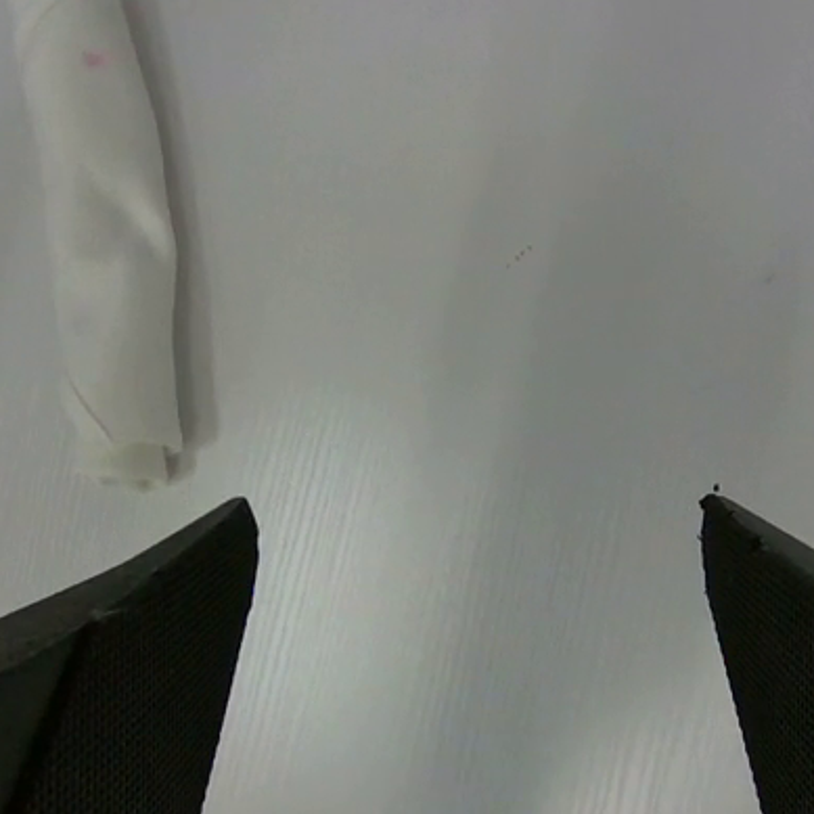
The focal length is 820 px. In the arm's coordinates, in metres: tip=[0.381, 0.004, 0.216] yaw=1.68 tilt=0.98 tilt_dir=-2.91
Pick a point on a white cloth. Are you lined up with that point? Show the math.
White cloth: pixel (109, 233)
Going straight down, the gripper lands at: (567, 499)
Error right in the picture: about -0.203 m
Error up in the picture: about 0.121 m
Picture right, in the arm's axes = (cos(yaw), sin(yaw)) = (cos(1.68), sin(1.68)) = (-0.109, 0.994)
Picture up, in the arm's axes = (-sin(yaw), cos(yaw)) = (-0.994, -0.109)
Move = error right * picture right + error up * picture up = -0.203 * (-0.109, 0.994) + 0.121 * (-0.994, -0.109) = (-0.098, -0.215) m
New position = tip + move = (0.381, 0.004) + (-0.098, -0.215) = (0.283, -0.211) m
Distance to move = sqrt((-0.098)^2 + (-0.215)^2) = 0.236 m
Lined up (within 0.02 m)? 0.236 >= 0.02, so no
